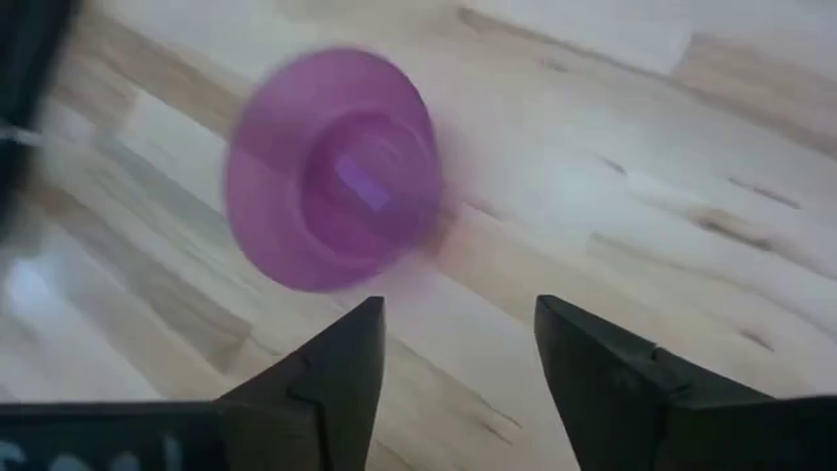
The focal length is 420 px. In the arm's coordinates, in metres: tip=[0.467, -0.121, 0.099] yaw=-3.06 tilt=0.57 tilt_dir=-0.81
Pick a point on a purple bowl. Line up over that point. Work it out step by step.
Purple bowl: pixel (332, 165)
Going straight down, the gripper lands at: (524, 290)
Offset right in the picture ≈ -0.111 m
Offset up in the picture ≈ 0.072 m
Picture right, in the arm's axes = (cos(yaw), sin(yaw)) = (cos(-3.06), sin(-3.06)) = (-0.997, -0.082)
Picture up, in the arm's axes = (-sin(yaw), cos(yaw)) = (0.082, -0.997)
Move = offset right × picture right + offset up × picture up = -0.111 × (-0.997, -0.082) + 0.072 × (0.082, -0.997) = (0.117, -0.063) m
New position = tip + move = (0.467, -0.121) + (0.117, -0.063) = (0.584, -0.184) m
Length of the move = √(0.117² + (-0.063)²) = 0.133 m
Lined up to begin with (within 0.02 m)? 0.133 ≥ 0.02, so no
